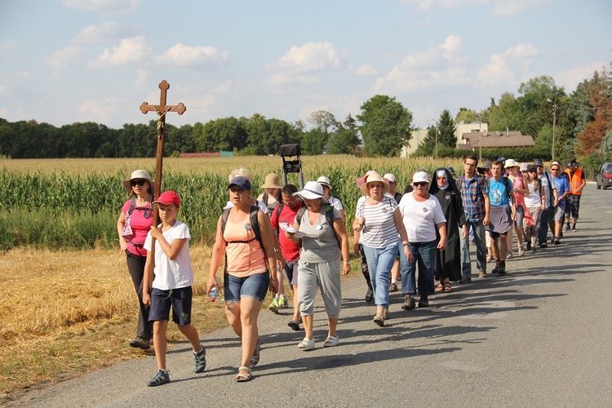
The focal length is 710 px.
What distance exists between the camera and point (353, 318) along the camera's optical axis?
9.04 m

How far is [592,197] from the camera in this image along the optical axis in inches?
1403

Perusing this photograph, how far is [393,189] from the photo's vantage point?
36.8 feet

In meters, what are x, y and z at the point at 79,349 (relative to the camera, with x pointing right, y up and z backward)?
(-2.48, -1.59, -7.73)

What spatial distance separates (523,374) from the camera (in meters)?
6.20

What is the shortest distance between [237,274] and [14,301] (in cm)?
493

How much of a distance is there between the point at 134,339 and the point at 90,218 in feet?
38.8

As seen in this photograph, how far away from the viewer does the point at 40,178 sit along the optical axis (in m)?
21.3

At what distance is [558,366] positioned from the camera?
21.1 feet

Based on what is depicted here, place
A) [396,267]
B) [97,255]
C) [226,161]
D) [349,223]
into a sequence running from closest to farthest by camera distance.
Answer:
1. [396,267]
2. [97,255]
3. [349,223]
4. [226,161]

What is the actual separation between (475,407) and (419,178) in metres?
4.61

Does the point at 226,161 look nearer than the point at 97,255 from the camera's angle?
No

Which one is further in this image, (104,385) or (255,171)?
(255,171)

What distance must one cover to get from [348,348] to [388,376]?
3.91ft

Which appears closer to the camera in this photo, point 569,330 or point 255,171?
point 569,330

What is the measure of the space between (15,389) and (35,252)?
11.2 m

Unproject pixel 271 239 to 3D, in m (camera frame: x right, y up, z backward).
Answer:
(-0.32, -0.33, -6.57)

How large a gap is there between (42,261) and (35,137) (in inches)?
2598

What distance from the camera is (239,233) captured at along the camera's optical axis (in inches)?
256

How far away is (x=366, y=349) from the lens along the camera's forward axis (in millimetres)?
7355

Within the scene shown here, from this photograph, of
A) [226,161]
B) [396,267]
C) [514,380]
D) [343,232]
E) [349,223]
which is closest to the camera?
[514,380]

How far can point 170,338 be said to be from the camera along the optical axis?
323 inches

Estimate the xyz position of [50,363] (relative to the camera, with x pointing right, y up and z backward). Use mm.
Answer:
(-2573, -1605, -7113)
